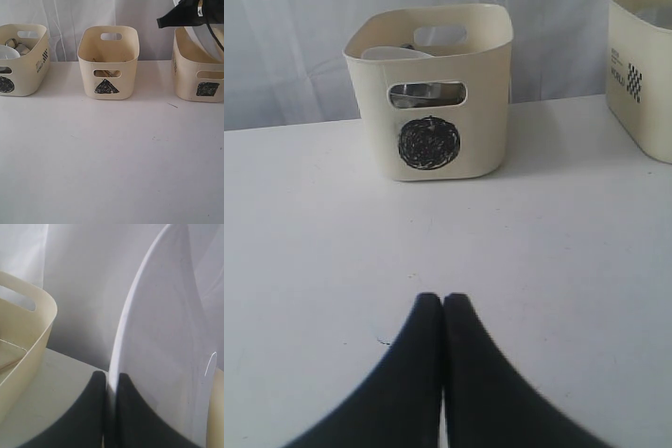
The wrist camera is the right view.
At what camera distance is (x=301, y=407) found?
299mm

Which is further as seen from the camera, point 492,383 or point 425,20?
point 425,20

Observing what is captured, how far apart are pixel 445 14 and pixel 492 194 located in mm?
295

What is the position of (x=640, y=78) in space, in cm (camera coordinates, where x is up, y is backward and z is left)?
(15.8, -51.0, -20.9)

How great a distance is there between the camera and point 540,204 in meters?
0.473

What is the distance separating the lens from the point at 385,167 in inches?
20.67

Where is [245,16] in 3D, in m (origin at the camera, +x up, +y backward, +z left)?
(0.311, -0.684, 0.304)

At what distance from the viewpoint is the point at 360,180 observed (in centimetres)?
54.6

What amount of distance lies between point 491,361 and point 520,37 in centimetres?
71.3

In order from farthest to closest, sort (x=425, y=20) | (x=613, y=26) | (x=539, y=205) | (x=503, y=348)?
(x=425, y=20), (x=613, y=26), (x=539, y=205), (x=503, y=348)

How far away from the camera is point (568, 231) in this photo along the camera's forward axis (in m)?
0.432

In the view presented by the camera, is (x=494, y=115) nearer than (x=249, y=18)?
Yes

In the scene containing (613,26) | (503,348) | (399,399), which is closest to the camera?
(399,399)

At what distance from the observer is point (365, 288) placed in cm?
38.8

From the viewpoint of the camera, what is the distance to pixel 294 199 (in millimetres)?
521

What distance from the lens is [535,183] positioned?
1.668ft

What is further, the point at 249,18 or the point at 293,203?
the point at 249,18

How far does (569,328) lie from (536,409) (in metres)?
0.278

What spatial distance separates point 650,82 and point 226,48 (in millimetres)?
610

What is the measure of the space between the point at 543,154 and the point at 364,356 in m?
0.341

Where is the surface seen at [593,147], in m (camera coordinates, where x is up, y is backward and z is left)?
(0.094, -0.566, -0.177)

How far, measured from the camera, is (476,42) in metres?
0.645

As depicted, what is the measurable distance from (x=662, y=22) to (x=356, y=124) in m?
0.451
